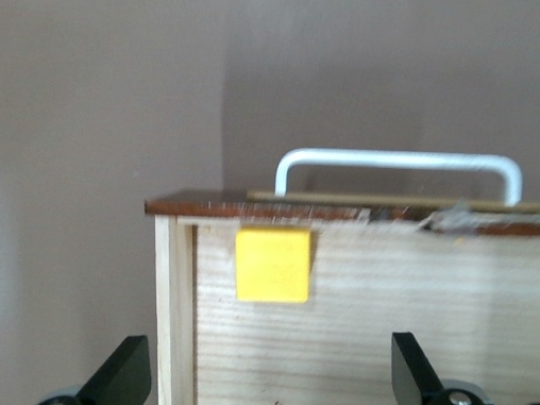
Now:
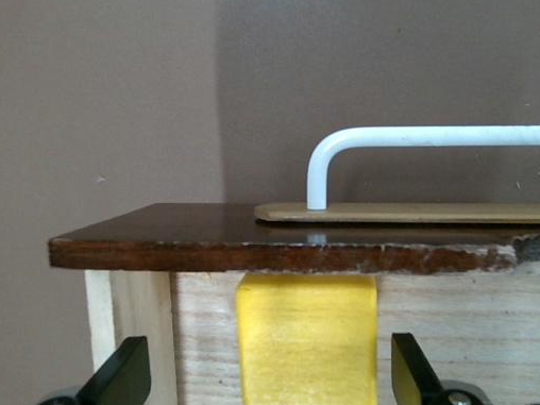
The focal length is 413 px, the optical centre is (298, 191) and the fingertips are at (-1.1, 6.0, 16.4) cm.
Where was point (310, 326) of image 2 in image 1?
[274, 252]
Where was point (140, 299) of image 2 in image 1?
[179, 242]
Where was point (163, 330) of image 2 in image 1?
[188, 265]
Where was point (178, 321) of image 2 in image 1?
[196, 261]
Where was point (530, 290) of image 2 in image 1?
[404, 246]
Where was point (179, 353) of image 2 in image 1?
[195, 281]
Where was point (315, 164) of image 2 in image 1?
[280, 169]
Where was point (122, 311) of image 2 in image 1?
[172, 246]
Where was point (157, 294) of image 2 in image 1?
[186, 243]
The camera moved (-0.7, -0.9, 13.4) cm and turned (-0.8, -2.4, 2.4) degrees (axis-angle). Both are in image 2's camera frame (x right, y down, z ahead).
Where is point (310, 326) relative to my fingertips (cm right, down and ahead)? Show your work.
Match in image 1: (274, 252)
Lens distortion: small
Without the rotation = (274, 252) rotated by (0.8, 2.4, -2.4) degrees = (294, 247)
Parallax in y = 247 - 326 = -79 px
Pixels from centre = 247 - 191 = 56 px
Depth = (focal length * move down - pixels from centre * move ahead) / parallax = (413 * (-0.9) - 56 * 13.4) / (-79) = (-371.7 - 750.4) / (-79) = -1122.1 / (-79) = 14.2 cm
Right of the camera = (x - centre x) * depth / focal length = (310 - 298) * 14.2 / 413 = 0.4 cm
Down from the camera = (y - centre y) * depth / focal length = (326 - 191) * 14.2 / 413 = 4.6 cm
From the fingertips = (right, down, depth) - fingertips = (0.4, 4.6, 14.2) - (-1.1, 6.0, 16.4) = (1.5, -1.4, -2.2) cm
Between the fingers? maybe
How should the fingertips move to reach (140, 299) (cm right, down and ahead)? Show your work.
Match in image 1: (179, 242)
Lens distortion: small
Without the rotation = (179, 242) rotated by (0.8, 2.4, -2.4) degrees = (200, 240)
Parallax in x = 200 - 140 = 60 px
Pixels from centre = 200 - 298 = -98 px
Depth = (focal length * move right - pixels from centre * move ahead) / parallax = (413 * (-0.7) - (-98) * 13.4) / 60 = (-289.1 - (-1313.2)) / 60 = 1024.1 / 60 = 17.1 cm
Right of the camera = (x - centre x) * depth / focal length = (140 - 298) * 17.1 / 413 = -6.5 cm
Down from the camera = (y - centre y) * depth / focal length = (299 - 191) * 17.1 / 413 = 4.5 cm
From the fingertips = (right, down, depth) - fingertips = (-6.5, 4.5, 17.1) - (-1.1, 6.0, 16.4) = (-5.4, -1.5, 0.7) cm
Between the fingers? no
